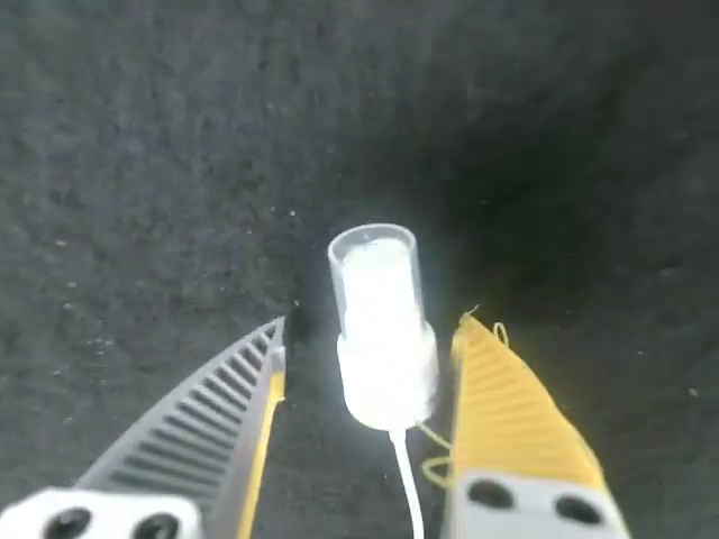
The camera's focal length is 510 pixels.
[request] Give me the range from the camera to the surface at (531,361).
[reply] ~15.3 cm
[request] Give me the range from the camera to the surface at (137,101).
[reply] ~11.8 cm
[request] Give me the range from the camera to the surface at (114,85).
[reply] ~11.6 cm
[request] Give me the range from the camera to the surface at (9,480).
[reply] ~17.7 cm
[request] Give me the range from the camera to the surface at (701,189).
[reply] ~12.8 cm
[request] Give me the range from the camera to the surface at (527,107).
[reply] ~11.8 cm
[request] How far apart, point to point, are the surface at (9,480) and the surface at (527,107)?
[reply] ~20.5 cm
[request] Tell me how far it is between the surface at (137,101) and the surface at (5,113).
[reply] ~3.1 cm
